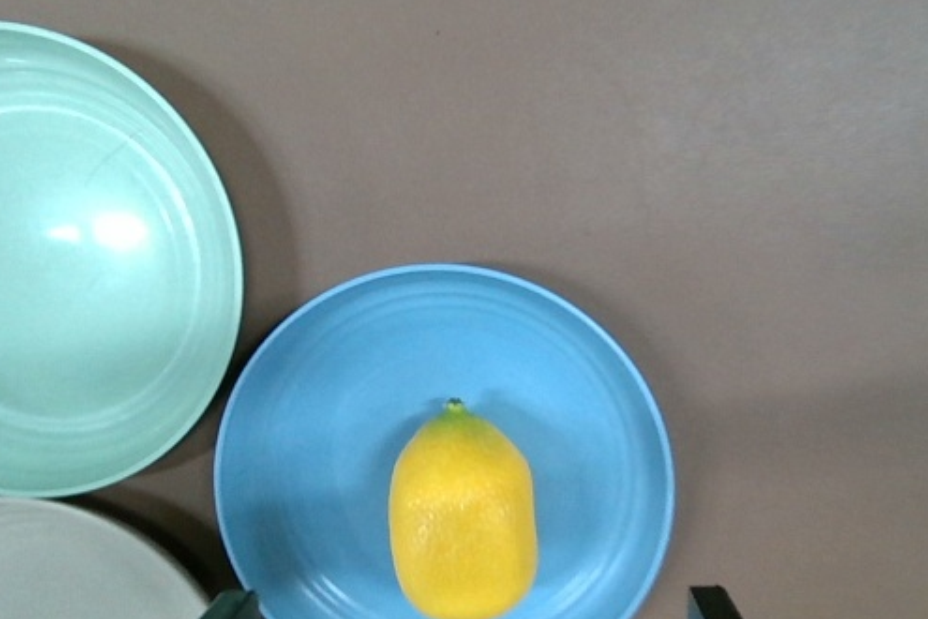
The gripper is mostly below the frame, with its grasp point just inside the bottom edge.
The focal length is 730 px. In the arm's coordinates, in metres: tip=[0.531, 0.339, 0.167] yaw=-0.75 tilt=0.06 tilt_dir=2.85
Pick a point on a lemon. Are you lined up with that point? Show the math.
Lemon: pixel (464, 507)
Where the gripper would land: (511, 430)
Offset right in the image ~ -0.016 m
Offset up in the image ~ -0.020 m
Image right, in the arm's axes = (cos(yaw), sin(yaw)) = (cos(-0.75), sin(-0.75)) = (0.732, -0.682)
Image up, in the arm's axes = (-sin(yaw), cos(yaw)) = (0.682, 0.732)
Move = offset right * image right + offset up * image up = -0.016 * (0.732, -0.682) + (-0.020) * (0.682, 0.732) = (-0.025, -0.004) m
Goal = tip + move = (0.531, 0.339) + (-0.025, -0.004) = (0.506, 0.335) m
Distance to move = sqrt((-0.025)**2 + (-0.004)**2) = 0.025 m
Lined up (within 0.02 m)? 0.025 >= 0.02, so no
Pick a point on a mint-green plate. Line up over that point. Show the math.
Mint-green plate: pixel (79, 246)
Where the gripper would land: (511, 430)
Offset right in the image ~ -0.192 m
Offset up in the image ~ 0.077 m
Image right, in the arm's axes = (cos(yaw), sin(yaw)) = (cos(-0.75), sin(-0.75)) = (0.732, -0.682)
Image up, in the arm's axes = (-sin(yaw), cos(yaw)) = (0.682, 0.732)
Move = offset right * image right + offset up * image up = -0.192 * (0.732, -0.682) + 0.077 * (0.682, 0.732) = (-0.088, 0.187) m
Goal = tip + move = (0.531, 0.339) + (-0.088, 0.187) = (0.443, 0.526) m
Distance to move = sqrt((-0.088)**2 + 0.187**2) = 0.207 m
Already lined up (within 0.02 m)? 0.207 >= 0.02, so no
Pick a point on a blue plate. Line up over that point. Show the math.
Blue plate: pixel (329, 400)
Where the gripper would land: (511, 430)
Offset right in the image ~ -0.083 m
Offset up in the image ~ 0.008 m
Image right, in the arm's axes = (cos(yaw), sin(yaw)) = (cos(-0.75), sin(-0.75)) = (0.732, -0.682)
Image up, in the arm's axes = (-sin(yaw), cos(yaw)) = (0.682, 0.732)
Move = offset right * image right + offset up * image up = -0.083 * (0.732, -0.682) + 0.008 * (0.682, 0.732) = (-0.055, 0.062) m
Goal = tip + move = (0.531, 0.339) + (-0.055, 0.062) = (0.476, 0.401) m
Distance to move = sqrt((-0.055)**2 + 0.062**2) = 0.083 m
Already lined up (within 0.02 m)? 0.083 >= 0.02, so no
